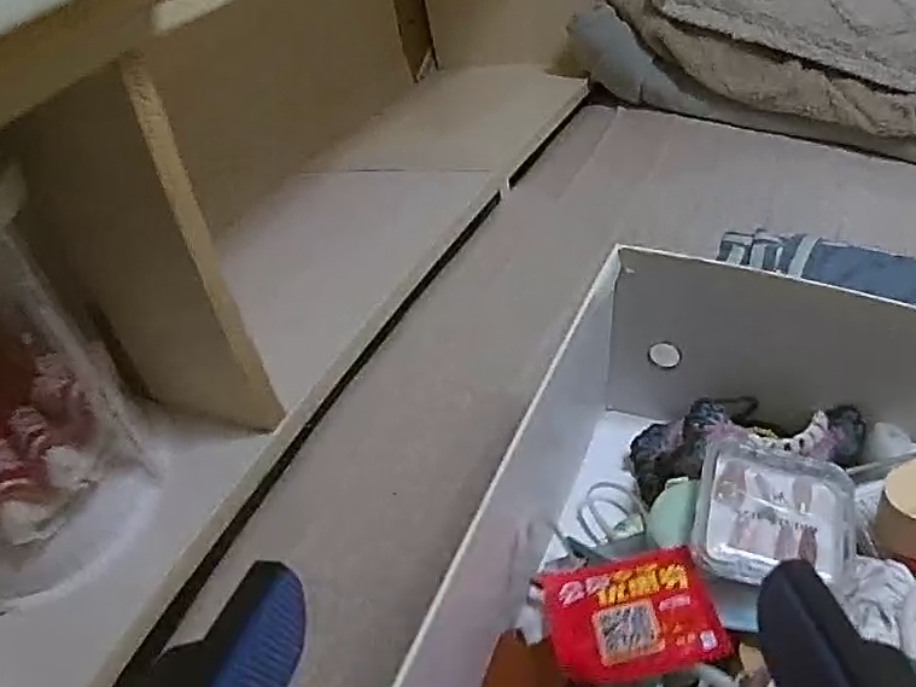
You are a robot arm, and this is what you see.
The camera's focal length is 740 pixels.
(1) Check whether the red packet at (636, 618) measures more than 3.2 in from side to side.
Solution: No.
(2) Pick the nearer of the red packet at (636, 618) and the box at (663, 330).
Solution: The red packet is nearer.
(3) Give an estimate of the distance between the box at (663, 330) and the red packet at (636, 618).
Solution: Somewhere around 18.5 cm.
